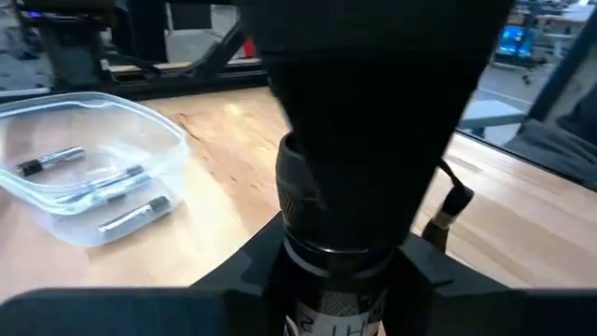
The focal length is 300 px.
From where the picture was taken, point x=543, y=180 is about 28.3 cm away.
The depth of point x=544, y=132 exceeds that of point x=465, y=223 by 11.7 cm.
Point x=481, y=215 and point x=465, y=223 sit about 2.2 cm from each other.
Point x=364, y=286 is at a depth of 6.9 cm.
